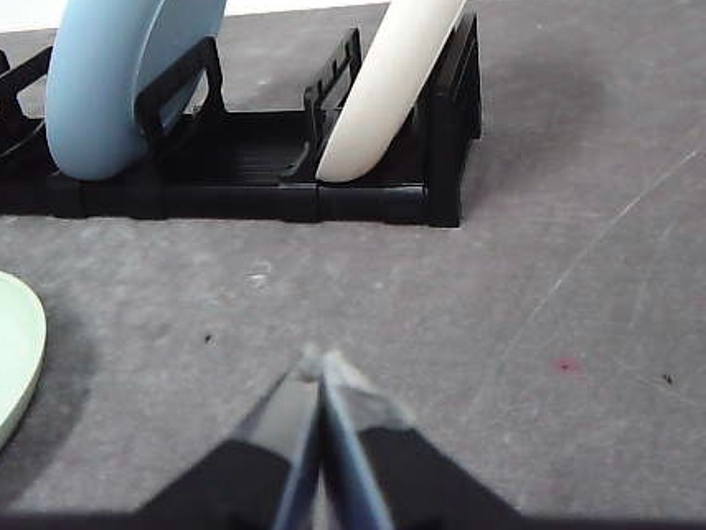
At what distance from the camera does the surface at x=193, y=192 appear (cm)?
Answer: I'd estimate 43.4 centimeters.
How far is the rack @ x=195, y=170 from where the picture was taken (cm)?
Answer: It's 48.4 centimeters away.
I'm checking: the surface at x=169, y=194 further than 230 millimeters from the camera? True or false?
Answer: true
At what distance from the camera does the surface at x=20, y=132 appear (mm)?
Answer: It's about 511 millimeters away.
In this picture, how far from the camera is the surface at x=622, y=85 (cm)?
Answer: Maybe 50.8 centimeters.
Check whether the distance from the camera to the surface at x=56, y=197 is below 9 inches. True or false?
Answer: false
